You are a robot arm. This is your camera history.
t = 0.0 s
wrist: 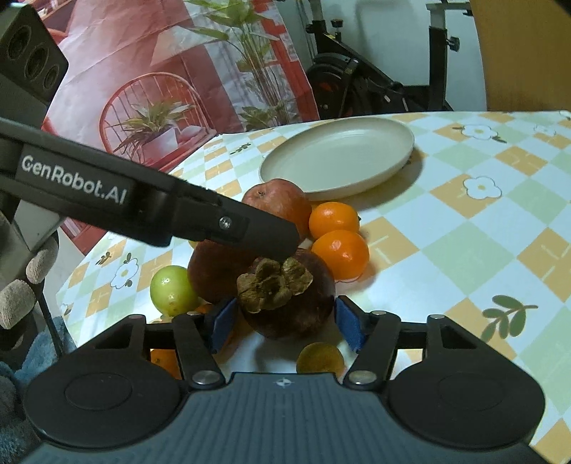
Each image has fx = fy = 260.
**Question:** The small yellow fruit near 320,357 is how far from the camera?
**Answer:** 11 cm

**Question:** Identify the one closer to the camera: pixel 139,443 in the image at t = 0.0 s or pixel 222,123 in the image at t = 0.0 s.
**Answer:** Pixel 139,443 in the image at t = 0.0 s

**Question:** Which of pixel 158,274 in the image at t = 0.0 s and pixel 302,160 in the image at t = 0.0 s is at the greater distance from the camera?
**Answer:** Pixel 302,160 in the image at t = 0.0 s

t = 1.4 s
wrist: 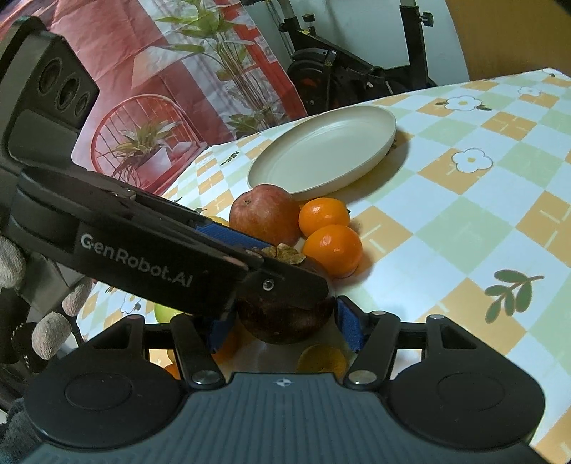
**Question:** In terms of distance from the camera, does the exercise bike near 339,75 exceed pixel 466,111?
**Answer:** Yes

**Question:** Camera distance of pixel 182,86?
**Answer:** 82 cm

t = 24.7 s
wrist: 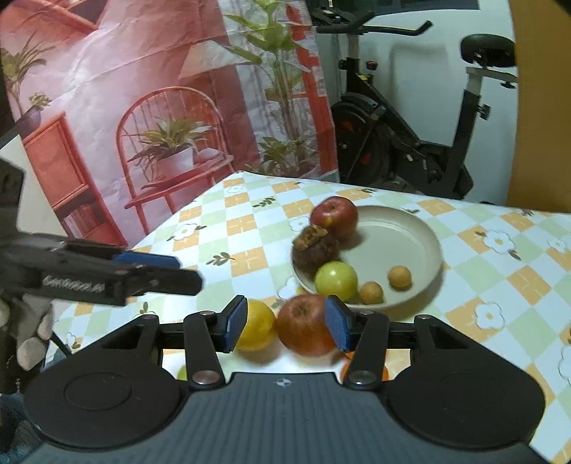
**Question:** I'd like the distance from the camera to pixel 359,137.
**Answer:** 111 cm

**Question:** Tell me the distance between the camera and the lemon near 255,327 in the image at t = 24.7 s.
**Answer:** 23 cm

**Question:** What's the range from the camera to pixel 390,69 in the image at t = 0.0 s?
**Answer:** 101 cm

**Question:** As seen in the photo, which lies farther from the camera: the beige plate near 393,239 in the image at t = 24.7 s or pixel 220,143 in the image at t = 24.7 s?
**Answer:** Pixel 220,143 in the image at t = 24.7 s

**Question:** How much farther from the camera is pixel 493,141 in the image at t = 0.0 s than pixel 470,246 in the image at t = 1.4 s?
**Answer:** 10 cm

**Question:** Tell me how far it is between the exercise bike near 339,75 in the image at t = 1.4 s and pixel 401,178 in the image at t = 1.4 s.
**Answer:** 96 cm

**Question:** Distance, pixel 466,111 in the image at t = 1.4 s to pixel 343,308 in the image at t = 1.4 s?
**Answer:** 29 cm

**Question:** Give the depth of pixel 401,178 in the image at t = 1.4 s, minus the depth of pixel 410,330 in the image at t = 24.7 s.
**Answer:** 14 cm

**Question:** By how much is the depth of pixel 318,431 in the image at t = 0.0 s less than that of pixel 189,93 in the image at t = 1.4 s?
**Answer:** 81 cm

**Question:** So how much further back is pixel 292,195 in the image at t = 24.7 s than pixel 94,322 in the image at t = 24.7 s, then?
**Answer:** 18 cm

